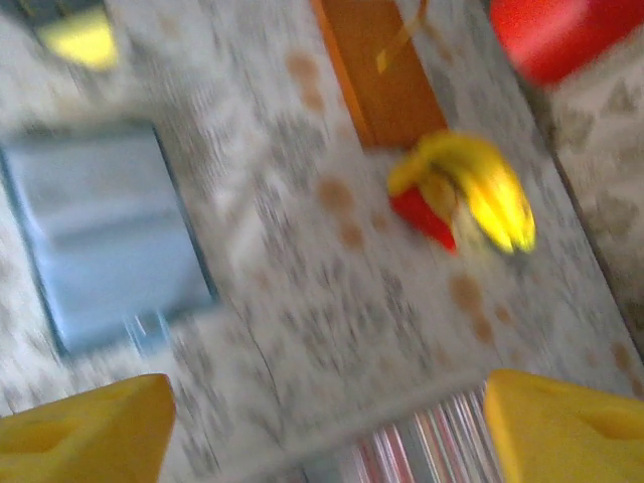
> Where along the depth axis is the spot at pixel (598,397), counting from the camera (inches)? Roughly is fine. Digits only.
3
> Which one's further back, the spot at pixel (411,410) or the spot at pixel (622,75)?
spot at pixel (622,75)
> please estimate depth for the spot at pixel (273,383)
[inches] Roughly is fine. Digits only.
12
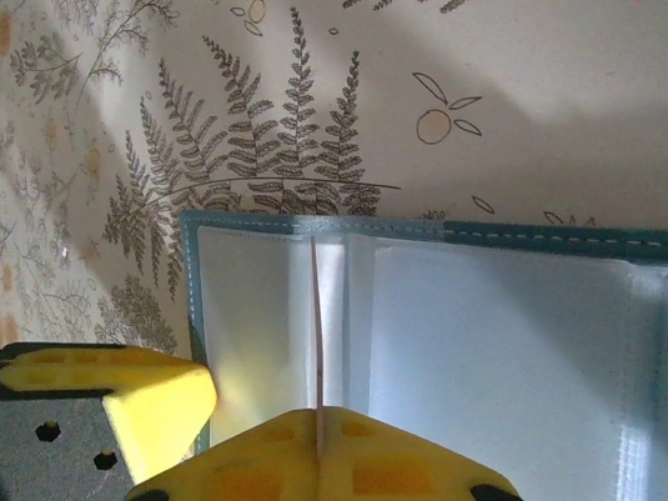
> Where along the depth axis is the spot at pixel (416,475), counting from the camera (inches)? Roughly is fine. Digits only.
3
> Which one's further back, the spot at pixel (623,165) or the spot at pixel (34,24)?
spot at pixel (34,24)
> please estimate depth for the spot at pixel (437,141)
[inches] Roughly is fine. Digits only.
4
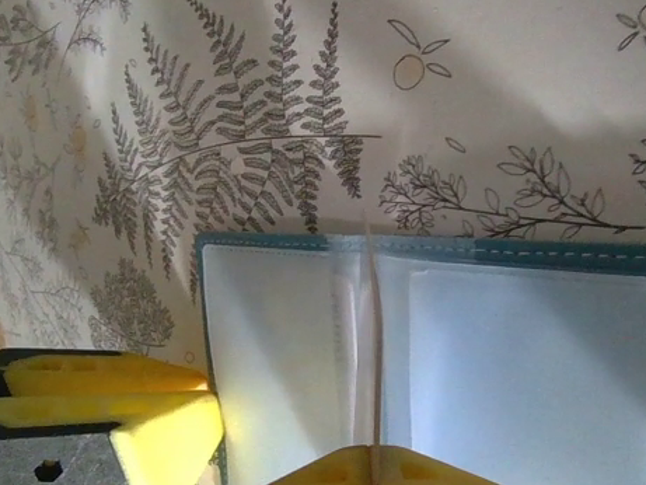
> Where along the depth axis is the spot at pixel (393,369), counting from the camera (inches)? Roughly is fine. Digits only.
5
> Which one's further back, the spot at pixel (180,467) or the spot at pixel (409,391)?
spot at pixel (180,467)
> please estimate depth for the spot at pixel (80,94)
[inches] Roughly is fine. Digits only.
10
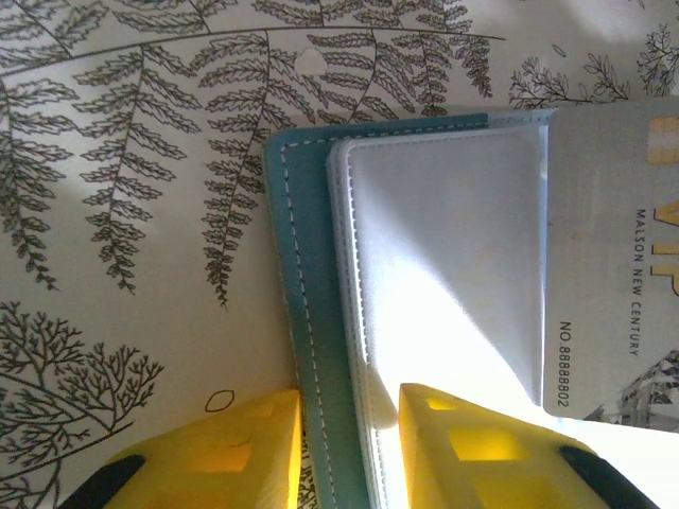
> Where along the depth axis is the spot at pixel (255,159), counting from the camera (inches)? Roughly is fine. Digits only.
3
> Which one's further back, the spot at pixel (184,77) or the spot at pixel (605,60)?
spot at pixel (605,60)
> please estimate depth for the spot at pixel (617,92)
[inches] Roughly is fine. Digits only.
5
